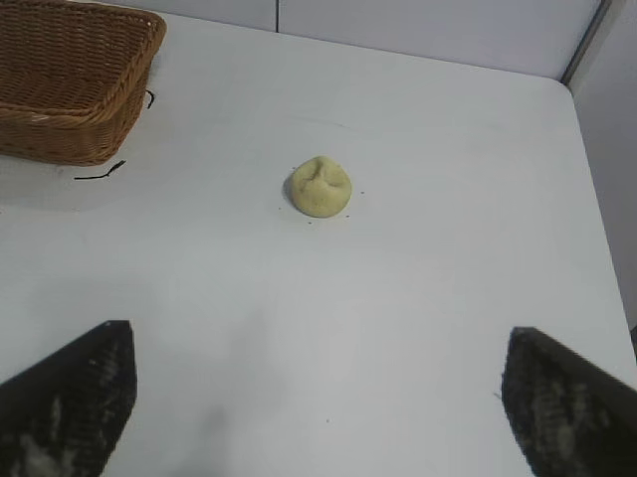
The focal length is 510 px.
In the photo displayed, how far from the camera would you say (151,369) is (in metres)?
0.373

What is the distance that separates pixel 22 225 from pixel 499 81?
1.942ft

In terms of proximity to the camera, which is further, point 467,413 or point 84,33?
point 84,33

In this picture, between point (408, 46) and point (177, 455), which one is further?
point (408, 46)

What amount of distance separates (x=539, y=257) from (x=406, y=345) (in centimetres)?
16.5

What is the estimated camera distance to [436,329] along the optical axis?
41.1 cm

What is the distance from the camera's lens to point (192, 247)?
0.455m

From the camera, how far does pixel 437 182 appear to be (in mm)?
538

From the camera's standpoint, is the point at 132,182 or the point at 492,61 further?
the point at 492,61

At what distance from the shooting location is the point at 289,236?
0.473 m

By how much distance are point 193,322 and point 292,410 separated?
10.7 cm

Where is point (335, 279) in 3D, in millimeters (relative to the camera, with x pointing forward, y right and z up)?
(441, 12, -45)

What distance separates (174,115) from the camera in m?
0.591

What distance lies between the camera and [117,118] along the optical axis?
48.2 cm

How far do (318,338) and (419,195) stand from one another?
20.0cm

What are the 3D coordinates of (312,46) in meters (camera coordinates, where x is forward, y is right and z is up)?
(0.728, -0.014, 0.258)

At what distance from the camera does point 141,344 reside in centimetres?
38.6

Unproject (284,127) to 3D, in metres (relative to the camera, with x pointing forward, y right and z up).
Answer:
(0.589, -0.043, 0.115)

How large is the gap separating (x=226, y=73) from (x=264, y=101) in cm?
8.1

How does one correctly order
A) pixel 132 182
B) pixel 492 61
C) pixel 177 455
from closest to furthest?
pixel 177 455 < pixel 132 182 < pixel 492 61

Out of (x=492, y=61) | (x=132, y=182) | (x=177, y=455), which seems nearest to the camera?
(x=177, y=455)

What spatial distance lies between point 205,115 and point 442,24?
1.067 feet

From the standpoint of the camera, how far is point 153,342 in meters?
0.389
